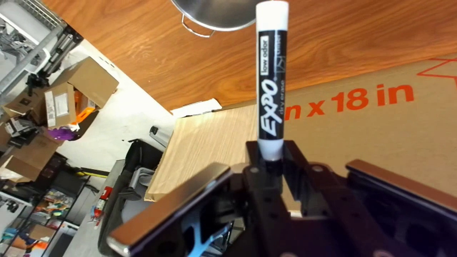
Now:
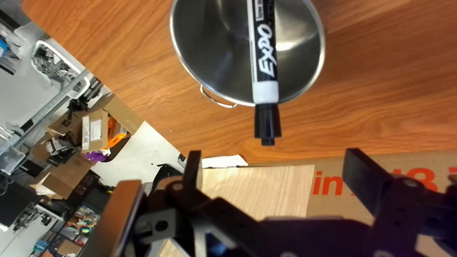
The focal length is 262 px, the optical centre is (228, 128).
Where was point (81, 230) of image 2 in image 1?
[53, 214]
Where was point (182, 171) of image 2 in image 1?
[154, 144]
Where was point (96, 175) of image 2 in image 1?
[63, 157]
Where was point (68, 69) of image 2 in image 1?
[23, 40]
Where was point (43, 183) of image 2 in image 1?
[6, 166]
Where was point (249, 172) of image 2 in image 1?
[223, 114]
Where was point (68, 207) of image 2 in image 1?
[36, 192]
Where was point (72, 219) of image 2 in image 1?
[41, 203]
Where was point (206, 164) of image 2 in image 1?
[184, 112]
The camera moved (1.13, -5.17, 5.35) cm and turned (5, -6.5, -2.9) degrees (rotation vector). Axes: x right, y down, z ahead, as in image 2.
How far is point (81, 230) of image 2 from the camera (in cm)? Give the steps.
Same point in image 1: (53, 214)
Lens distortion: small
With the camera's turn undone = (53, 214) rotated by (-5, 6.5, 2.9) degrees = (84, 225)
Parallax in y = 225 − 230 = -5 px, too small to triangulate
Depth by eye ≈ 397.2 cm
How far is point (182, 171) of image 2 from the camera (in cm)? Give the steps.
Same point in image 1: (154, 144)
Lens distortion: small
With the camera's turn undone = (154, 144) rotated by (-5, 6.5, 2.9) degrees = (183, 163)
Parallax in y = 163 − 171 = -8 px, too small to triangulate
Depth by eye ≈ 251.4 cm
